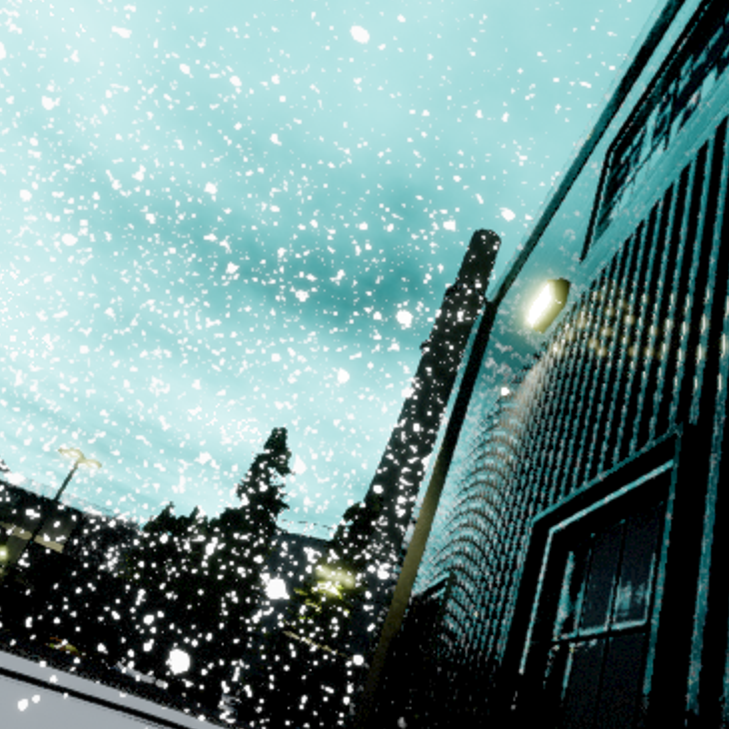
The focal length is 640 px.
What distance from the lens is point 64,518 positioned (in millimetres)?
39944

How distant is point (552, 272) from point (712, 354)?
13.2ft

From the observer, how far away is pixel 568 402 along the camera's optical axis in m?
4.25

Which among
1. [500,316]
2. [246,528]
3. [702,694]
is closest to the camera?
[702,694]

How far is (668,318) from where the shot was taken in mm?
3161

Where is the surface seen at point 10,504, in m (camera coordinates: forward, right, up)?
(40.04, -22.07, -8.83)

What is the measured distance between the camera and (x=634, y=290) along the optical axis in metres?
3.82

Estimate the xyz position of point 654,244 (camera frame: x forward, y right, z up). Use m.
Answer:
(3.79, 1.72, 0.70)

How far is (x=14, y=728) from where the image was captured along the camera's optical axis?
1193 cm

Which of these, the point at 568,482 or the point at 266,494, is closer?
the point at 568,482

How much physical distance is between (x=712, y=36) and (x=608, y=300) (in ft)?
7.41

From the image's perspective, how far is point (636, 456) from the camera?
9.10ft

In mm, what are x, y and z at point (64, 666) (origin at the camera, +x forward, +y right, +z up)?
(26635, -12595, -12770)

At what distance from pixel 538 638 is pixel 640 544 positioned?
0.97 m

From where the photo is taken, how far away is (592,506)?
10.9 feet

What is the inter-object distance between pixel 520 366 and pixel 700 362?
3.60 m

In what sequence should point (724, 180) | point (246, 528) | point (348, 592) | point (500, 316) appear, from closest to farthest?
point (724, 180) < point (500, 316) < point (348, 592) < point (246, 528)

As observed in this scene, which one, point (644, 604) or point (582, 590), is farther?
point (582, 590)

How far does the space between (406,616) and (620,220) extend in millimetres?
4554

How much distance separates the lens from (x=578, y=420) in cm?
390

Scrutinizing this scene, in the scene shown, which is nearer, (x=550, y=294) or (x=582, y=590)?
(x=582, y=590)

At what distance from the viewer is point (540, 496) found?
4054 mm

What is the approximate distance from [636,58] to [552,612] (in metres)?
5.03
